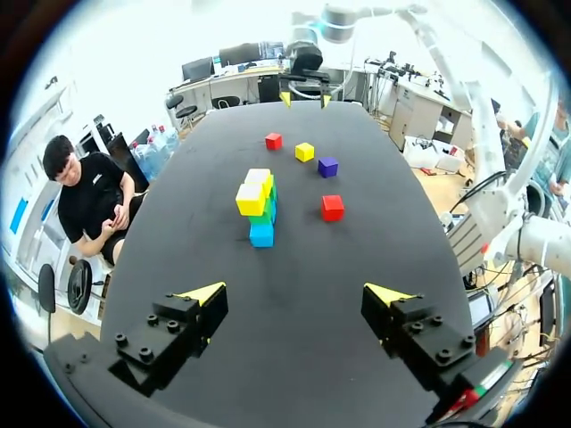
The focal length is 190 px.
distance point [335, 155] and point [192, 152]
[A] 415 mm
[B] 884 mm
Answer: A
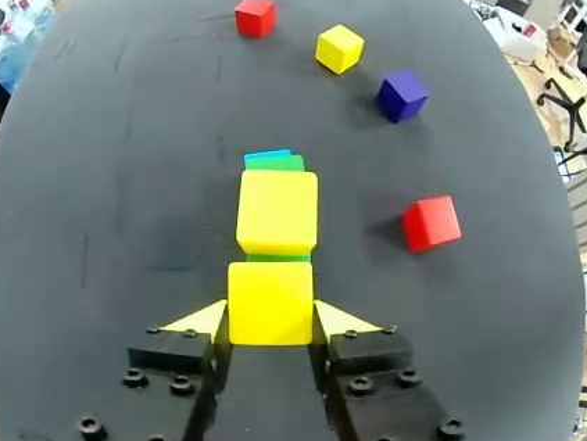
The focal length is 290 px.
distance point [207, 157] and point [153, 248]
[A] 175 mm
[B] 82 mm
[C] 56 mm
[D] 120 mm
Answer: B
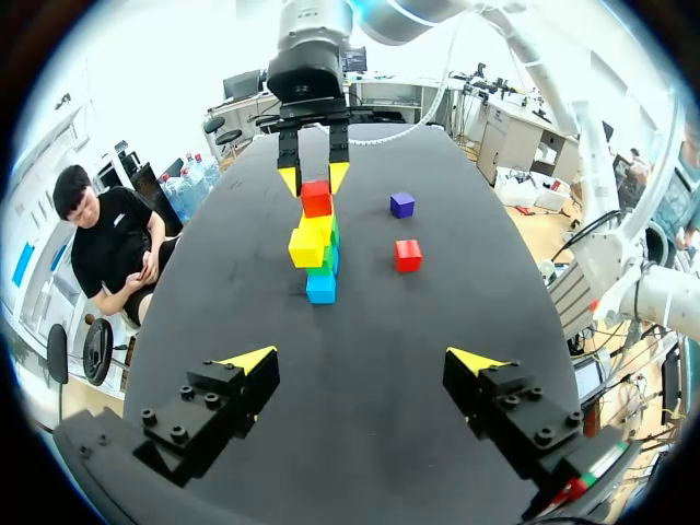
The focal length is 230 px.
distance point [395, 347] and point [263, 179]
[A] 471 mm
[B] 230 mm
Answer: A
